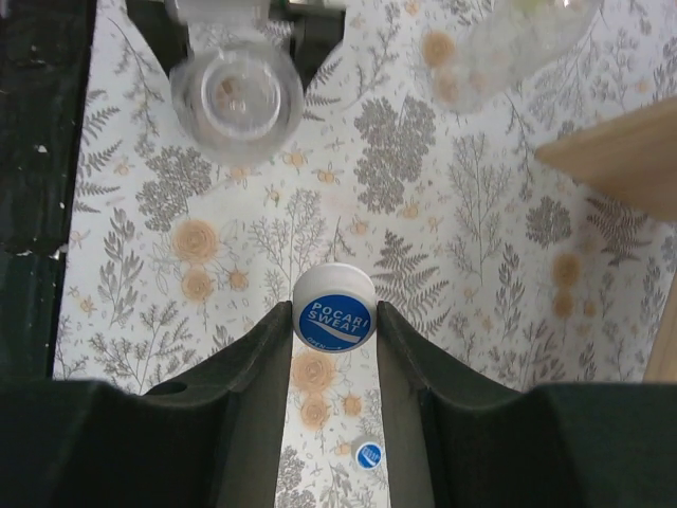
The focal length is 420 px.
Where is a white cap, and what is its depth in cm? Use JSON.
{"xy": [334, 293], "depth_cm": 13.6}
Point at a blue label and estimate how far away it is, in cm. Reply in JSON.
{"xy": [334, 322], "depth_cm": 14.1}
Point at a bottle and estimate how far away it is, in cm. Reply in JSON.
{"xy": [525, 34], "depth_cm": 30.5}
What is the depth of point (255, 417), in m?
0.08
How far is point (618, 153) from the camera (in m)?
0.40
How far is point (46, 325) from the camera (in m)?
0.37
